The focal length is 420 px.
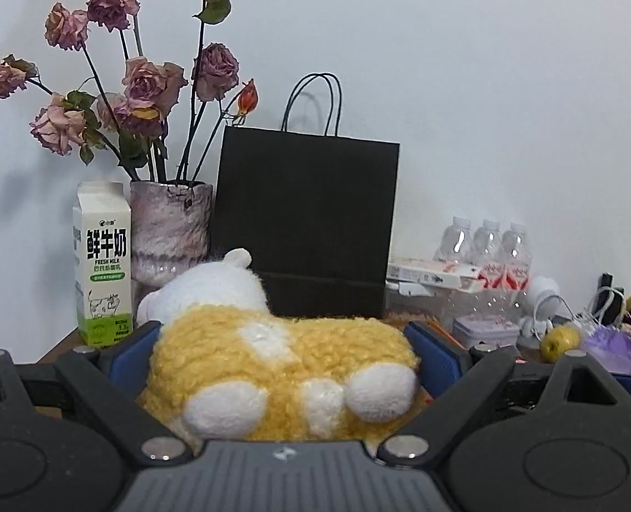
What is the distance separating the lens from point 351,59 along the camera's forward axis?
25.41 inches

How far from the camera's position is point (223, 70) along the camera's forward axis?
0.46 metres

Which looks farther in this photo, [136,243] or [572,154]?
[572,154]

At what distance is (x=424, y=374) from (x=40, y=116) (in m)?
0.51

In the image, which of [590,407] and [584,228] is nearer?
[590,407]

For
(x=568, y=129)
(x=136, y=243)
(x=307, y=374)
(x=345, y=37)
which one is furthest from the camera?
(x=568, y=129)

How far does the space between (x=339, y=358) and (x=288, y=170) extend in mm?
474

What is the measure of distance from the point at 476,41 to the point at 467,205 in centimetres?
30.9

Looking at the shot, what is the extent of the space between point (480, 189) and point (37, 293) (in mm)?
858

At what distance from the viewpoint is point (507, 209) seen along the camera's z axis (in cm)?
72.2

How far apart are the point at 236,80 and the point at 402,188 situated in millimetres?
346

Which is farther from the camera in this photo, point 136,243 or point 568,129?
point 568,129

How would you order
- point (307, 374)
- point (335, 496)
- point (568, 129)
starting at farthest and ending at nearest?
point (568, 129) > point (307, 374) > point (335, 496)

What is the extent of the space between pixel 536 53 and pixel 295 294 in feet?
2.16

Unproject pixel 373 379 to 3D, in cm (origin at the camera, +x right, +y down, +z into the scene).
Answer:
(1.7, 3.5, 11.5)

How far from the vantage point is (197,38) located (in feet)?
2.01

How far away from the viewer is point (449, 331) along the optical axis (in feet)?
2.25

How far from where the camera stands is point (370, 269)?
0.59 metres

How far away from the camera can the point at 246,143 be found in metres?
0.56

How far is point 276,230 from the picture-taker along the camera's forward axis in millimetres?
579

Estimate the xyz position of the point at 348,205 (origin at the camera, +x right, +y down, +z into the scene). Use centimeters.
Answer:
(4.6, -7.0, 57.7)

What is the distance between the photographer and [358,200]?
576 mm

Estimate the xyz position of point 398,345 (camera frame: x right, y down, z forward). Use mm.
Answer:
(27, 29, 130)
